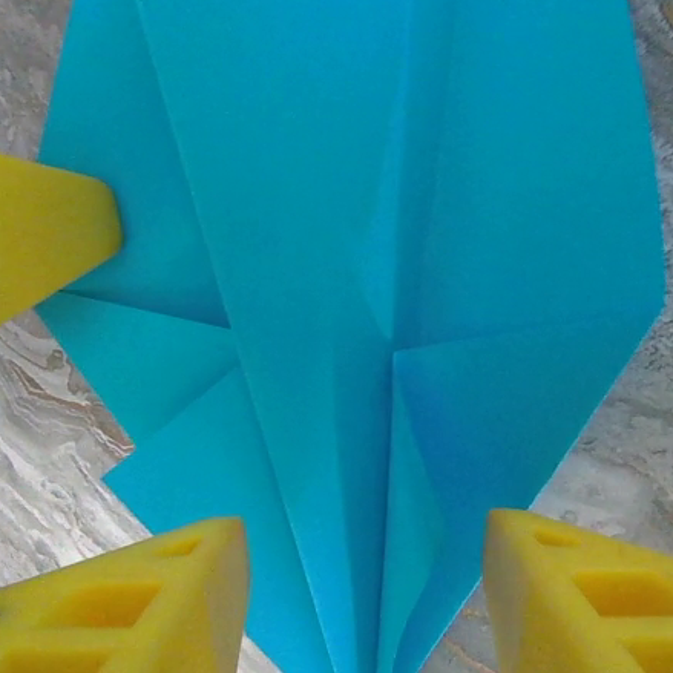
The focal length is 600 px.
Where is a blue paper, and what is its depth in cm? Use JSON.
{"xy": [379, 292], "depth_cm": 10.4}
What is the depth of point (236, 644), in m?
0.087
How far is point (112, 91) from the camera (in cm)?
12.2
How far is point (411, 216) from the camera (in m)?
0.103
